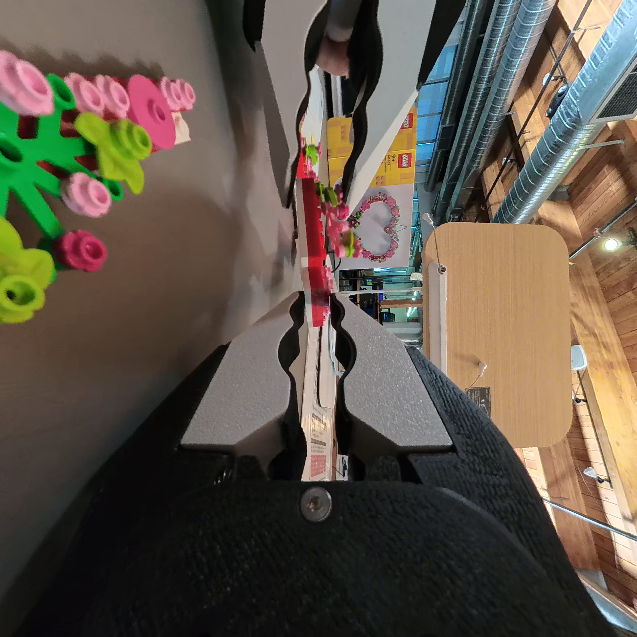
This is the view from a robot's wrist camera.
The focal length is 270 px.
**Question:** Note to self: check how much farther the point at (x=618, y=322) is from the camera than the point at (x=306, y=84).
A: 272.3 cm
B: 159.1 cm
**Answer:** A: 272.3 cm

**Question:** Now find how far the point at (x=292, y=464) is from the point at (x=618, y=322).
A: 416.5 cm
B: 808.8 cm
C: 1570.8 cm
D: 3050.6 cm
**Answer:** A: 416.5 cm

**Question:** Can you see whether the point at (x=456, y=235) or the point at (x=600, y=49) is farther from the camera?
A: the point at (x=600, y=49)
B: the point at (x=456, y=235)
**Answer:** A: the point at (x=600, y=49)

**Question:** How do the point at (x=235, y=313) and the point at (x=537, y=307) compare, which is closer to the camera?
A: the point at (x=235, y=313)
B: the point at (x=537, y=307)
**Answer:** A: the point at (x=235, y=313)

**Question:** Need depth of the point at (x=292, y=464) from the camera.
A: 17.9 cm
B: 5.9 cm
C: 10.2 cm
D: 31.4 cm
**Answer:** A: 17.9 cm

**Question:** Estimate the distance that separates the point at (x=235, y=313) and the point at (x=537, y=307).
A: 464.9 cm
B: 216.8 cm
C: 101.1 cm
D: 47.2 cm
**Answer:** D: 47.2 cm

